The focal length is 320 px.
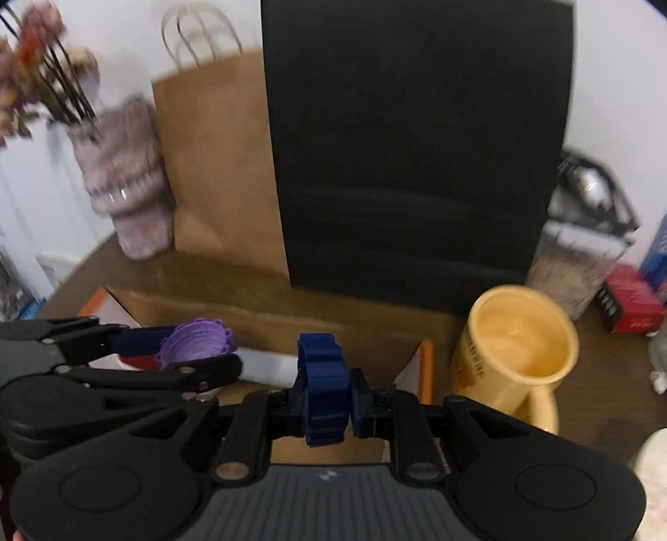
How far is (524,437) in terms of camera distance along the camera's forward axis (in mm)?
58

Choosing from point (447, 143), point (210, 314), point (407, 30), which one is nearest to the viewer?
point (407, 30)

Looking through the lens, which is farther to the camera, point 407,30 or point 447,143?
point 447,143

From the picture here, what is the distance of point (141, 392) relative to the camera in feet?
0.346

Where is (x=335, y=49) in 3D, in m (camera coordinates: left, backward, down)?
(-0.002, -0.211, -0.174)

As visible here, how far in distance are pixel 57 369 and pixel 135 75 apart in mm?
460

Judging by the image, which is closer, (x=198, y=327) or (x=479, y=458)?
(x=479, y=458)

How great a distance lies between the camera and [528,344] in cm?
24.5

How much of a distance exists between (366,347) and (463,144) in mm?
177

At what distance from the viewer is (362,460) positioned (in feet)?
0.711

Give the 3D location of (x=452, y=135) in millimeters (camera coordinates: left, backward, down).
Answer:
(-92, -227, -107)

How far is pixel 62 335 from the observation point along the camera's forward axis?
0.453 ft

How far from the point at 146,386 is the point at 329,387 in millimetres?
77

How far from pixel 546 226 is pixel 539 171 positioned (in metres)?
0.056

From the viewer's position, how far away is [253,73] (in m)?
0.280

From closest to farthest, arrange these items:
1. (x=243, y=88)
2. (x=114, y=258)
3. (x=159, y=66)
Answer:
(x=243, y=88), (x=159, y=66), (x=114, y=258)

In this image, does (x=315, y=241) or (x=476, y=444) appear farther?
(x=315, y=241)

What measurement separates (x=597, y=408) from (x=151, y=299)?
456 millimetres

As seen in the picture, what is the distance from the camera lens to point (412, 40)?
0.190 meters

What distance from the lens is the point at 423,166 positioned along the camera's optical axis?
251 millimetres

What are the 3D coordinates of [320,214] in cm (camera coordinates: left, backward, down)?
(1.3, -31.1, -5.4)

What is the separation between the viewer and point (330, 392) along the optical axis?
0.106 m

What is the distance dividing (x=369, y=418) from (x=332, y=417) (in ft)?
0.079
